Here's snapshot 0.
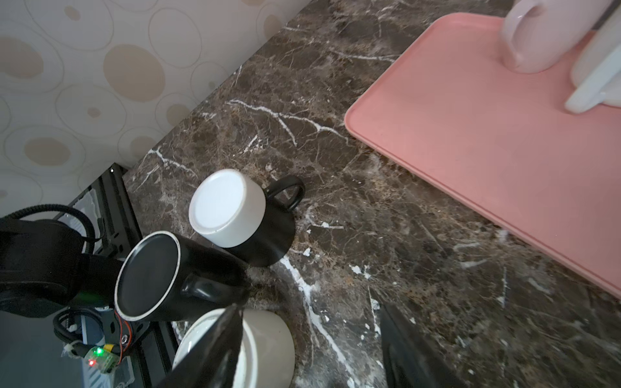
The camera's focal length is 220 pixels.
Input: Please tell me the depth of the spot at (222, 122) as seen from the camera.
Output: It's about 450 millimetres away.
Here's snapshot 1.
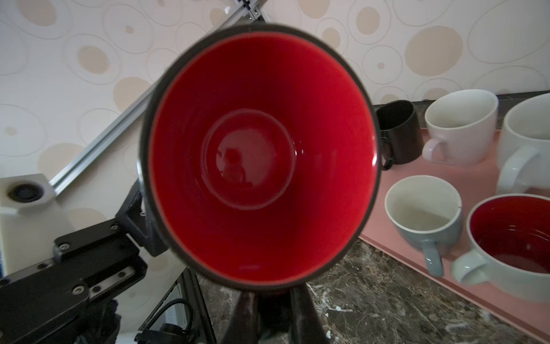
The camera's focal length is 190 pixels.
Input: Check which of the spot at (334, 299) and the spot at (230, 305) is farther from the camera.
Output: the spot at (230, 305)
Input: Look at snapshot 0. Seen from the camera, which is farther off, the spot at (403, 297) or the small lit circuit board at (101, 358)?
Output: I think the small lit circuit board at (101, 358).
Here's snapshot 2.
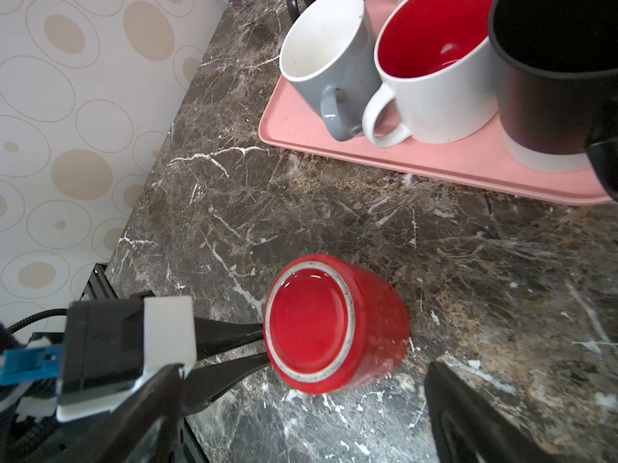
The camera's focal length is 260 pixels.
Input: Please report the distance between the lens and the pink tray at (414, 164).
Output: Looks like 245 millimetres.
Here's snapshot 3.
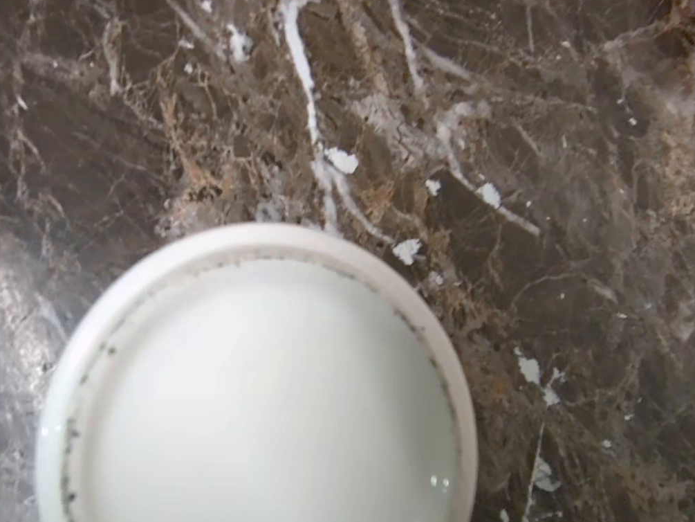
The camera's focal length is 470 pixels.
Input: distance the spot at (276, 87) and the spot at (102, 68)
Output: Somewhere around 61 millimetres.
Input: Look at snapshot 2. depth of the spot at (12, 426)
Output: Close to 137 millimetres.
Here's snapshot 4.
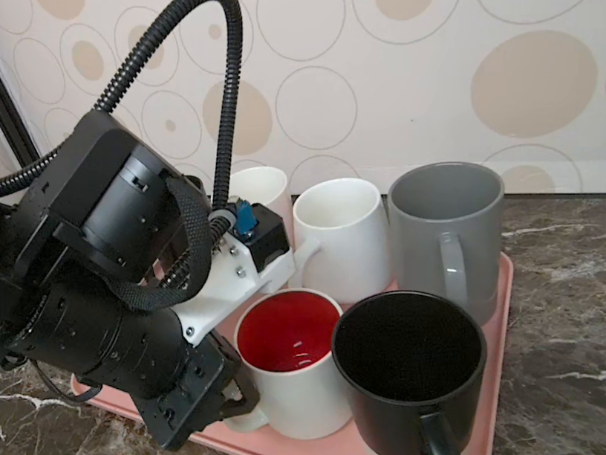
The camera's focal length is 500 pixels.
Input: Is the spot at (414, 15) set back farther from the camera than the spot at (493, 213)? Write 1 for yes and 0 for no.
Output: 1
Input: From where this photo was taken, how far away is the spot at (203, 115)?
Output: I'd estimate 718 millimetres.
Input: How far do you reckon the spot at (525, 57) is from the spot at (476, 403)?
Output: About 371 millimetres.
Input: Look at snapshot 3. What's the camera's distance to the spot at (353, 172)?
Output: Close to 176 millimetres.
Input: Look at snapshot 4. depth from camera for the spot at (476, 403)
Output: 326 millimetres, roughly.
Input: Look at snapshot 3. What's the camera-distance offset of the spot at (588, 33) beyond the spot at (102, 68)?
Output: The gap is 52 millimetres.
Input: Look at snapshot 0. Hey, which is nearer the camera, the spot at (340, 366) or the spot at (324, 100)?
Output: Closer: the spot at (340, 366)
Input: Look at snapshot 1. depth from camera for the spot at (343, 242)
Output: Roughly 74 millimetres from the viewpoint.
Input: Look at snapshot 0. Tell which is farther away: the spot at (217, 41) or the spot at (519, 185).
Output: The spot at (217, 41) is the farther one.
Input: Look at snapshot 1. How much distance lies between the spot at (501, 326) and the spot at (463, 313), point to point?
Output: About 31 millimetres, straight-line.
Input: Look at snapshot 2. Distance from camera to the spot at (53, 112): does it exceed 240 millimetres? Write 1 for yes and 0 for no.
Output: 1
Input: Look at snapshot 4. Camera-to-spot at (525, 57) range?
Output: The camera is 575 millimetres from the spot at (525, 57).
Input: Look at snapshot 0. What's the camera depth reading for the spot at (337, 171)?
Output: I'd say 309 millimetres.
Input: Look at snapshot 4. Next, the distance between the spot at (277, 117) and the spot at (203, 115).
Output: 112 millimetres
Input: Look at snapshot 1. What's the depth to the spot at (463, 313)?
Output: It's 241 millimetres away.
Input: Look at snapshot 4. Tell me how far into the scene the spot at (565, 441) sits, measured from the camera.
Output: 387 millimetres, roughly.
